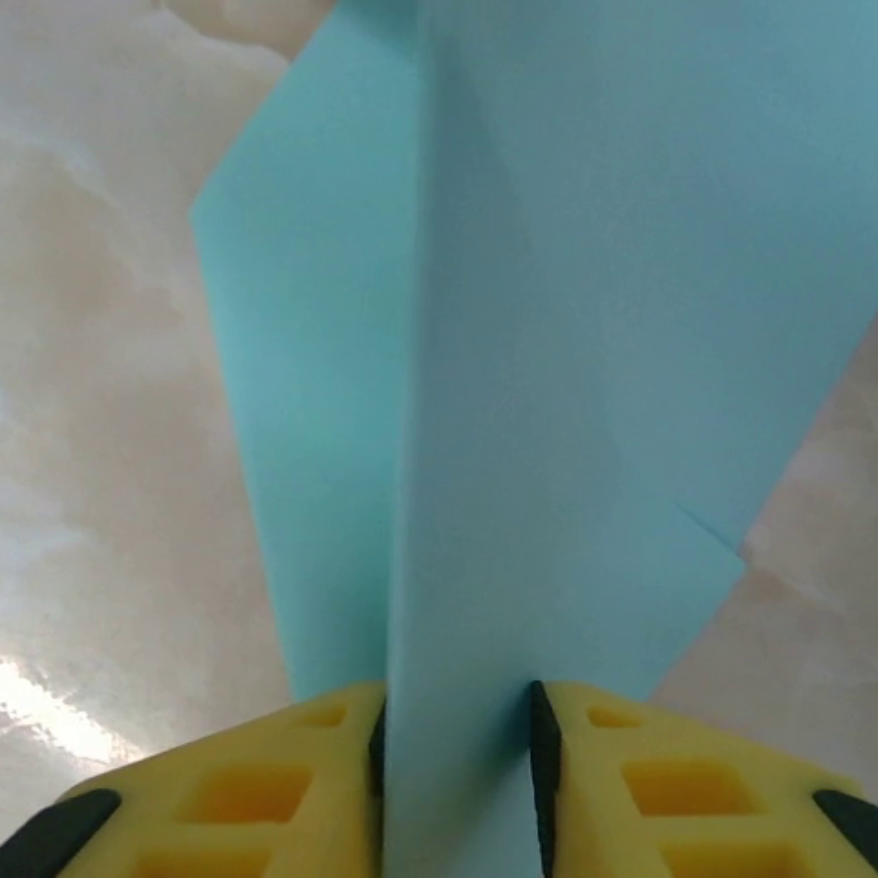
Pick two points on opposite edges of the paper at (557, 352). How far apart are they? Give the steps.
Physical span ≈ 9.8 cm
Opposite edges: (222, 165), (779, 476)
Span in the image = √((779 − 222)² + (476 − 165)²) = 638 px
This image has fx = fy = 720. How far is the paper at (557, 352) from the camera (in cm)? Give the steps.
Distance = focal length × physical span ÷ span in the image = 720 × 9.8 ÷ 638 = 11.1 cm
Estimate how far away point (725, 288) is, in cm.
11.3
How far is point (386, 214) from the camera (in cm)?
10.8
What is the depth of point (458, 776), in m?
0.094
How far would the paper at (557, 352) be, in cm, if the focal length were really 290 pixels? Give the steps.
Distance = focal length × physical span ÷ span in the image = 290 × 9.8 ÷ 638 = 4.5 cm
